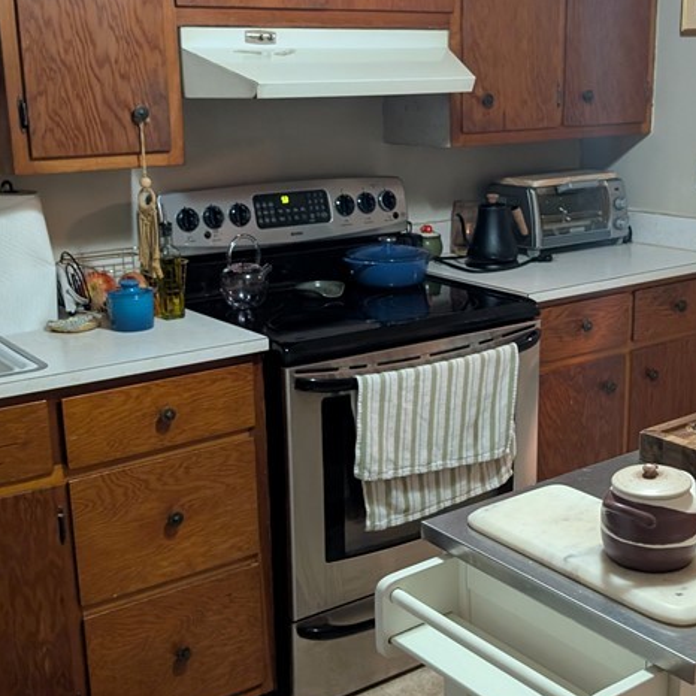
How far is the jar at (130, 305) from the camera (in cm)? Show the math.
Edges: (131, 278), (131, 332)
Real span: about 12.2 cm
Span in the image = 332 - 278 = 54 px
Focal length: about 1060 px
Depth = focal length * real span / span in the image = 1060 * 12.2 / 54 = 239.5 cm
